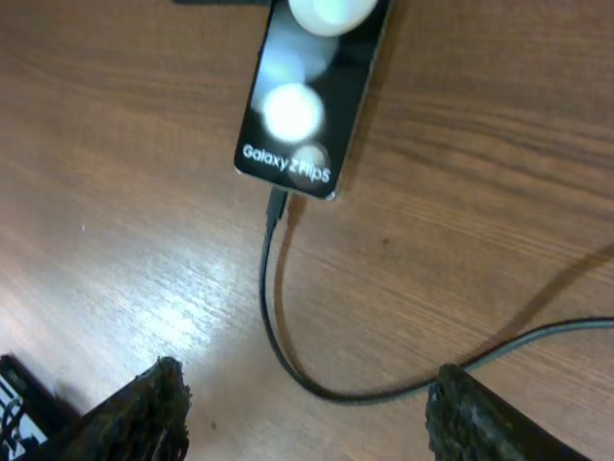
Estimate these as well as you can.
How far must I push the gripper forward so the fingertips line up with the phone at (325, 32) in inches?
Answer:
About 7.9 inches along the axis.
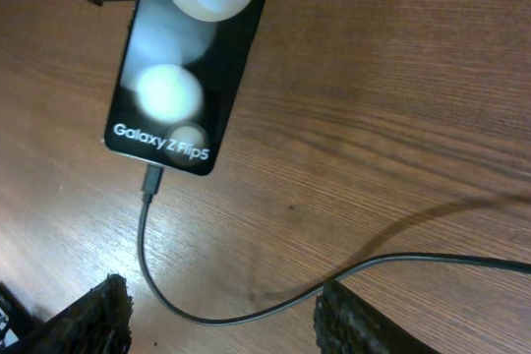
How far must I push the gripper forward so the fingertips line up with the phone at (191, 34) in inches?
Answer:
About 5.2 inches along the axis.
